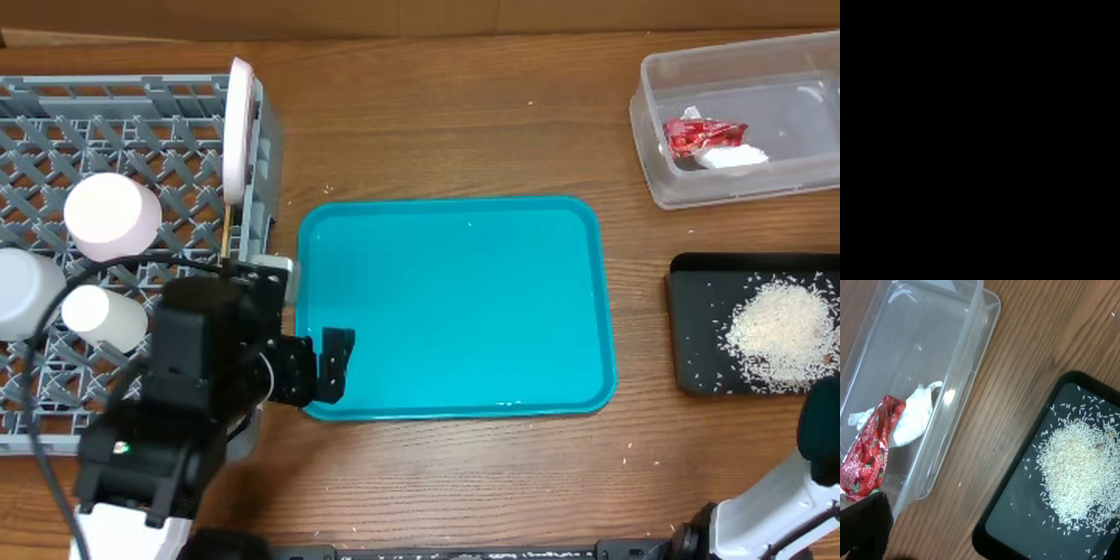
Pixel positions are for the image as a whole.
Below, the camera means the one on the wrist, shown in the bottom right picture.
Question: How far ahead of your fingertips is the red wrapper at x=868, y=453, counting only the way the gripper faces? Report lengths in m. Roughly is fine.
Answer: 0.21

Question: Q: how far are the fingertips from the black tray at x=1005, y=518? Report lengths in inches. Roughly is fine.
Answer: 12

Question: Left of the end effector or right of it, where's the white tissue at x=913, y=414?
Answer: left

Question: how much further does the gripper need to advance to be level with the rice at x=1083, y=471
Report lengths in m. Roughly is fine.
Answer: 0.24

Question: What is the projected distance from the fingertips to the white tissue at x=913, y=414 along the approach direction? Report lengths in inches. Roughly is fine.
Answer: 10

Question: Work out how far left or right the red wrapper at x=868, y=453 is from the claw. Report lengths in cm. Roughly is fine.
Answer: left: 19

